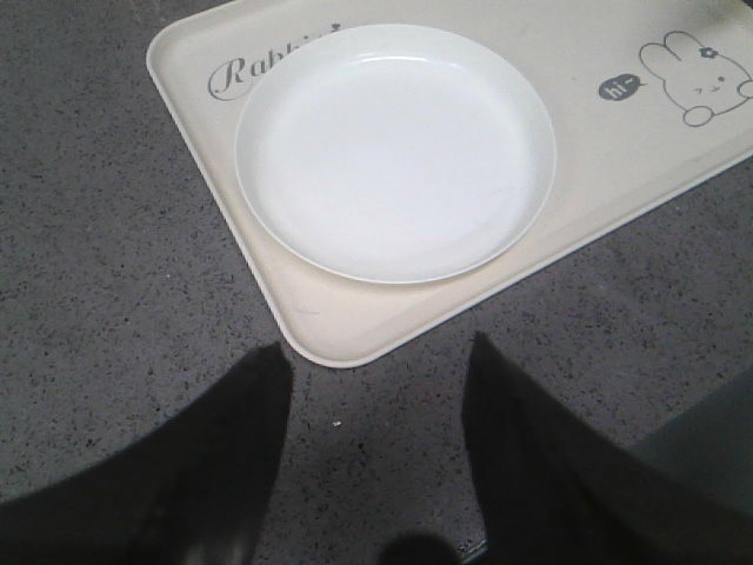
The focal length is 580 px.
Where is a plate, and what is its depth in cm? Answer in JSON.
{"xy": [395, 152], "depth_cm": 35.2}
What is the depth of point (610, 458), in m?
0.078
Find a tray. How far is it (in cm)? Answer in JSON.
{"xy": [639, 140], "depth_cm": 35.8}
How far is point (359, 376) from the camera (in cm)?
29.2
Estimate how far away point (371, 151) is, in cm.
35.2
